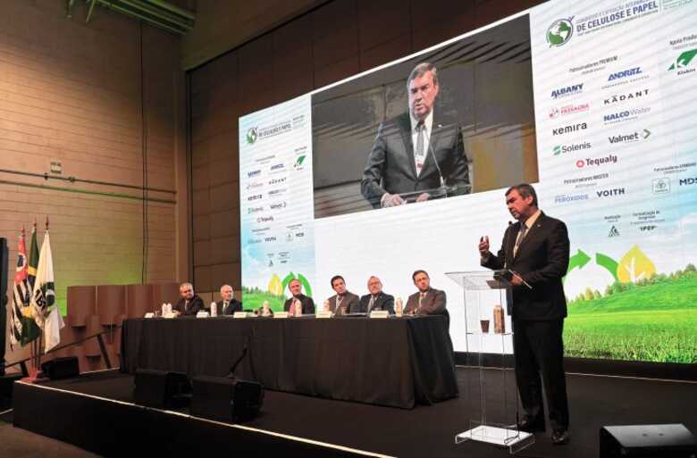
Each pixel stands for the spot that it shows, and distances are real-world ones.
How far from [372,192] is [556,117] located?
7.28 feet

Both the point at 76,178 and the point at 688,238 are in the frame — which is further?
the point at 76,178

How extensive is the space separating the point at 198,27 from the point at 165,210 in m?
3.04

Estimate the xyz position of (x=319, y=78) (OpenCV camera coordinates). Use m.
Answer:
(-0.38, -1.99, 7.37)

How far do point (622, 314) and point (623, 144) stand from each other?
53.7 inches

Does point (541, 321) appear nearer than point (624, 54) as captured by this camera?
Yes

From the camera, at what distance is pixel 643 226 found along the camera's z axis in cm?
435

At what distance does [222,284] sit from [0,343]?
2934mm

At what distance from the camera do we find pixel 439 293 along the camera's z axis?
4797 millimetres

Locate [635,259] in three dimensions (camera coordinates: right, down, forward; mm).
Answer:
(2247, 238, 4379)

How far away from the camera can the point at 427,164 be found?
5.93m

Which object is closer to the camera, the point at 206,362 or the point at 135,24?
the point at 206,362

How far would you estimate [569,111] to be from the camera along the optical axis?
485 cm

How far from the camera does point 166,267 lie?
8.94 metres

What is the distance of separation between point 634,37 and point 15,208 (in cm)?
722

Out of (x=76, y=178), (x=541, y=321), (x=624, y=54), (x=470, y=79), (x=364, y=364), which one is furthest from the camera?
(x=76, y=178)

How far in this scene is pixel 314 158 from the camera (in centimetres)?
713

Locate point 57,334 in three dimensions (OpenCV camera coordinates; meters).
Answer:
(-2.97, 1.08, 5.71)

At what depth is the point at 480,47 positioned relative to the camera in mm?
5578

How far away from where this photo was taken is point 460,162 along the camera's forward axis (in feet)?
18.5

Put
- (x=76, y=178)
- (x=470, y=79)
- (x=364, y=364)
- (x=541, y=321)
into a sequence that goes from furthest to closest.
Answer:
(x=76, y=178)
(x=470, y=79)
(x=364, y=364)
(x=541, y=321)

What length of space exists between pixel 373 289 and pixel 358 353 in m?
1.79

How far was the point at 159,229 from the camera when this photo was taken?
894cm
